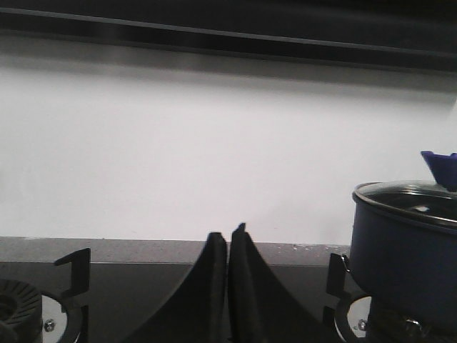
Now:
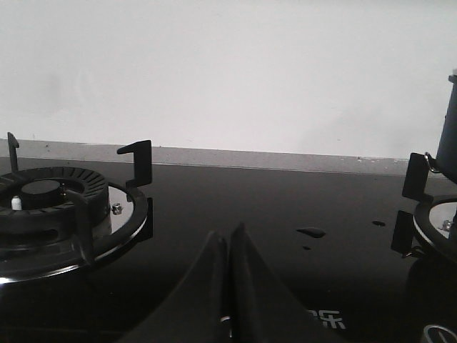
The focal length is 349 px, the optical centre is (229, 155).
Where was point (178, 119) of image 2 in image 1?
[122, 212]
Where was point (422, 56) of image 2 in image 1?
[341, 155]
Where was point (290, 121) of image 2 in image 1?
[231, 212]
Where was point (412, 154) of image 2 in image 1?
[331, 255]
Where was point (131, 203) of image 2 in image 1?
[65, 315]
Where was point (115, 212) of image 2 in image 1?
[47, 329]
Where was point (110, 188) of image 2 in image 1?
[44, 299]
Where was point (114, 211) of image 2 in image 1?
[46, 327]
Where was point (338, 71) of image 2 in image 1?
[272, 167]
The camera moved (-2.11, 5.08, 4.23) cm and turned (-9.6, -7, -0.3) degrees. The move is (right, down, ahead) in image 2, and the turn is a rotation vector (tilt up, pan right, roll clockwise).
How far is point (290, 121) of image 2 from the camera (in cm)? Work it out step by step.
In image 1: (231, 212)
Lens distortion: small
With the camera's turn undone = (231, 212) rotated by (9.6, 7, 0.3) degrees = (274, 153)
Disparity in y = 153 - 121 = 32 px
Pixels from centre = 153 - 155 = -2 px
Depth = (focal length * move down - pixels from centre * move ahead) / disparity = (349 * 5.08 - (-2) * 4.23) / 32 = (1772.92 - (-8.46)) / 32 = 1781.38 / 32 = 55.7 cm
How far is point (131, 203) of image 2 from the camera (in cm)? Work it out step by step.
In image 1: (65, 315)
Lens distortion: small
With the camera's turn undone = (65, 315) rotated by (9.6, 7, 0.3) degrees = (122, 243)
Disparity in y = 243 - 203 = 40 px
Pixels from centre = 243 - 155 = 88 px
Depth = (focal length * move down - pixels from centre * move ahead) / disparity = (349 * 5.08 - 88 * 4.23) / 40 = (1772.92 - 372.24) / 40 = 1400.68 / 40 = 35.0 cm
